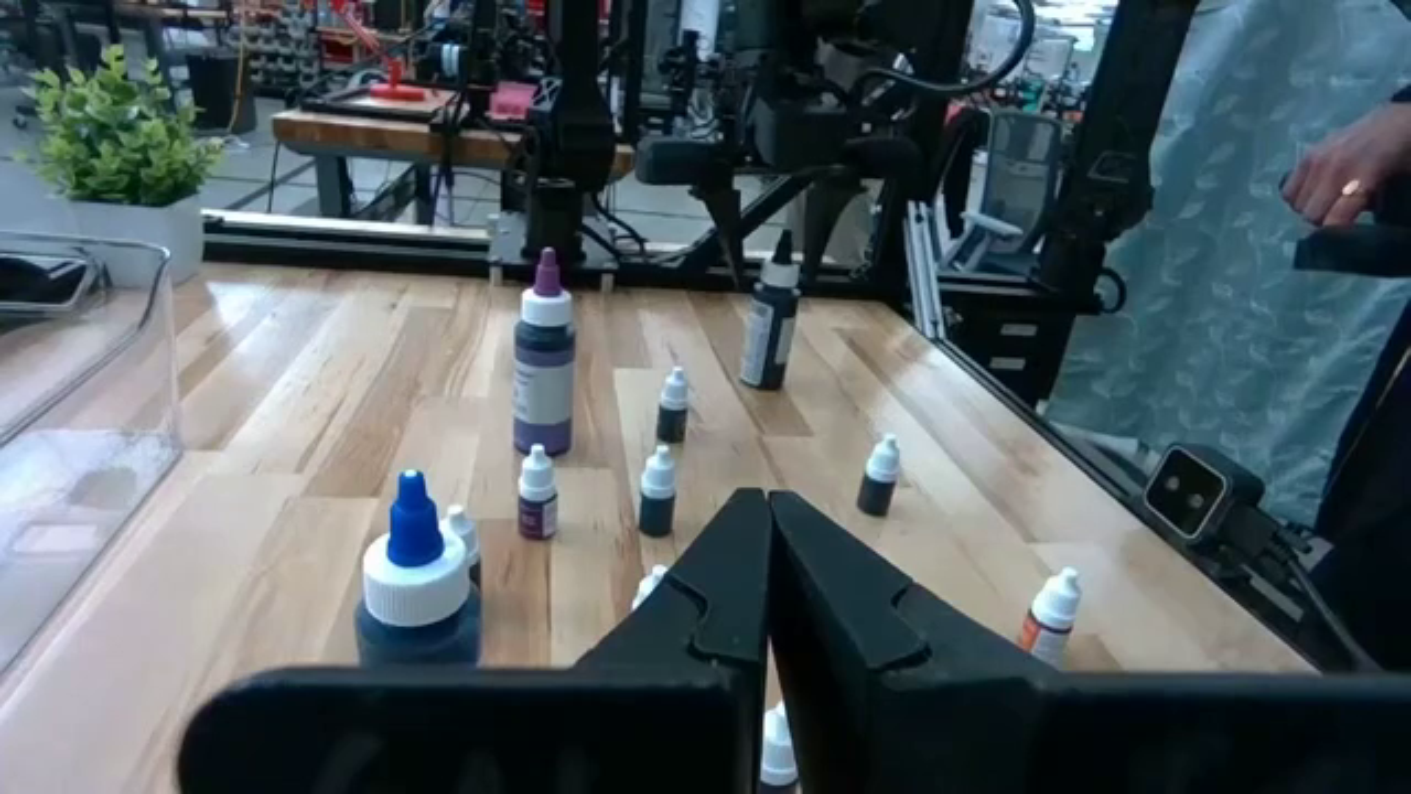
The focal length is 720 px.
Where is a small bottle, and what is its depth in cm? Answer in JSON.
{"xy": [777, 290], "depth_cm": 50.9}
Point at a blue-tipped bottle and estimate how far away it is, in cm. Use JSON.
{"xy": [419, 609], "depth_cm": 19.1}
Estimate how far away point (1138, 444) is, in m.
2.099
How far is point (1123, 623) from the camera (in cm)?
35.8
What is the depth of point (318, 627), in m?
0.291
